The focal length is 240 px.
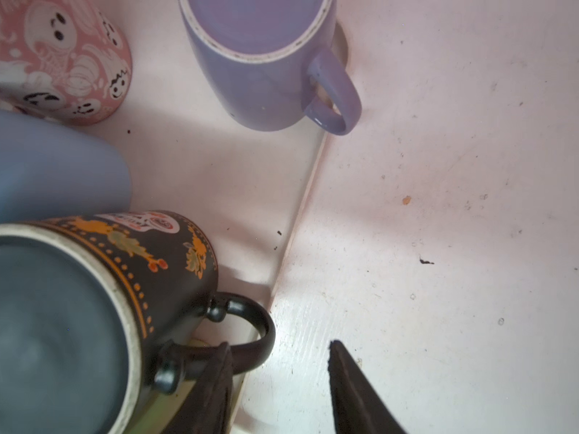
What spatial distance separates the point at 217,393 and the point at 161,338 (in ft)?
0.18

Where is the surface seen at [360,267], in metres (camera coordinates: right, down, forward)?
(0.059, 0.040, 0.209)

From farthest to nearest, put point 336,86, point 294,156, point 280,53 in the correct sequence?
1. point 294,156
2. point 336,86
3. point 280,53

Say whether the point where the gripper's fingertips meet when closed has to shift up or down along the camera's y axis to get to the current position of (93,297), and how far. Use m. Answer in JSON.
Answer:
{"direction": "up", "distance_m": 0.020}

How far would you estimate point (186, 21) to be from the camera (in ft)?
0.36

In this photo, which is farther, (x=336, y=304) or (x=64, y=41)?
(x=336, y=304)

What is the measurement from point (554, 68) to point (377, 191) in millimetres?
166

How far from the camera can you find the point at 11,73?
12.1 cm

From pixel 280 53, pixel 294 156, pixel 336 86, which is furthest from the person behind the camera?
pixel 294 156

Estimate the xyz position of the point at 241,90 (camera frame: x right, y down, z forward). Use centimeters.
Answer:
(-2.8, -6.7, 13.6)

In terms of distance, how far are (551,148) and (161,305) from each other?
0.30m

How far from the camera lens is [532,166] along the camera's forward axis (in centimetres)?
21.0

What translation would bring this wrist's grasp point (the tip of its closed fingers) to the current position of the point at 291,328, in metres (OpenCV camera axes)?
(0.007, 0.040, 0.115)

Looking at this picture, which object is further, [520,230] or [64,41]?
[520,230]

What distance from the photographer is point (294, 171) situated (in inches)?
7.82

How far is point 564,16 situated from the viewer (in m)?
0.20

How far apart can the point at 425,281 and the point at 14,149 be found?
0.29 m

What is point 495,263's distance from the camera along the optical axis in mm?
213

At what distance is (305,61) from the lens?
0.12m

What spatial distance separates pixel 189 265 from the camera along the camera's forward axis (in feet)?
0.49

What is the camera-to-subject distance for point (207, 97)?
19.3 centimetres

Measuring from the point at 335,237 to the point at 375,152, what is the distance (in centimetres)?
7.3

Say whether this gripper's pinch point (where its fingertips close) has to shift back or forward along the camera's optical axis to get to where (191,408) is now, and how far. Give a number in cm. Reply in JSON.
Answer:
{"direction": "back", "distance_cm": 3.2}

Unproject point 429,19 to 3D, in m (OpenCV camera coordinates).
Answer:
(0.111, -0.148, 0.200)

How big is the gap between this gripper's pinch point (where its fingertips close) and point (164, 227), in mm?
103

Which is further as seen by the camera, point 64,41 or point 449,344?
point 449,344

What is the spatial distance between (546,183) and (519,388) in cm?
16.4
